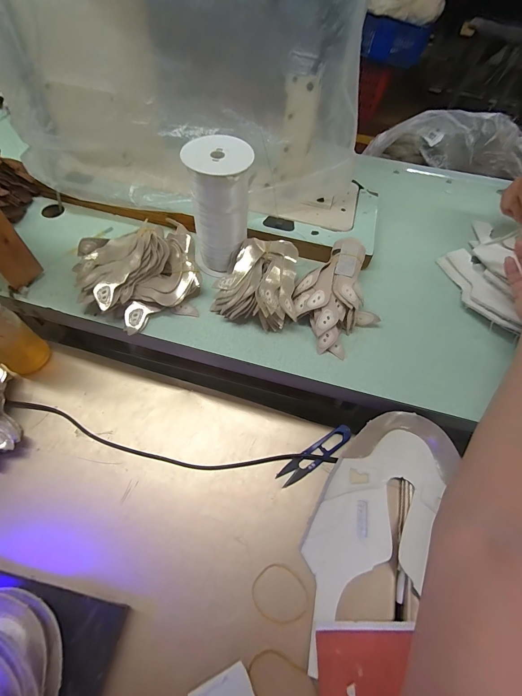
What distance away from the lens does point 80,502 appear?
0.332m

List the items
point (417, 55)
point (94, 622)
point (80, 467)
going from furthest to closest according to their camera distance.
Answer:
point (417, 55)
point (80, 467)
point (94, 622)

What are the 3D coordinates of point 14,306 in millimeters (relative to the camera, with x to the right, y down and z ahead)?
(-333, -57, 424)

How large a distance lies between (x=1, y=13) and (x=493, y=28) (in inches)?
98.15

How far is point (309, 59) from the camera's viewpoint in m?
0.399

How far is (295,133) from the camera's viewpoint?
0.464 meters

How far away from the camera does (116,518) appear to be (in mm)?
327

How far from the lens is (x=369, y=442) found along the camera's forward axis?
0.364 metres

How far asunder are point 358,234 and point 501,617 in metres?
0.445

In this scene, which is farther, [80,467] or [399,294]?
[399,294]

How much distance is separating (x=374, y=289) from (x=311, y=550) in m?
0.345

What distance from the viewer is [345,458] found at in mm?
355

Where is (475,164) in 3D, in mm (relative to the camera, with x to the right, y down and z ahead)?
(527, -451, 772)

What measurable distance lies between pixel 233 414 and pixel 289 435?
73 mm

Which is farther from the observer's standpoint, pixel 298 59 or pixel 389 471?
pixel 298 59

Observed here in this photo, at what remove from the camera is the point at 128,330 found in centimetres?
39.6

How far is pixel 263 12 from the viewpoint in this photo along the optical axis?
348mm

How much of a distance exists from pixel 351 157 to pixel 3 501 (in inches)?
24.58

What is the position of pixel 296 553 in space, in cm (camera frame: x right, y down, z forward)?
(3.6, 20.9, 32.0)

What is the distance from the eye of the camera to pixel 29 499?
0.331 m

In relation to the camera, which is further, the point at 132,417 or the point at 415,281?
the point at 415,281

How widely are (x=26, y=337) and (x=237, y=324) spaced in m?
0.251

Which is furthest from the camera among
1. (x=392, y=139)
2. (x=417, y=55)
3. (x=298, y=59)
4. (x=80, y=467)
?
(x=417, y=55)
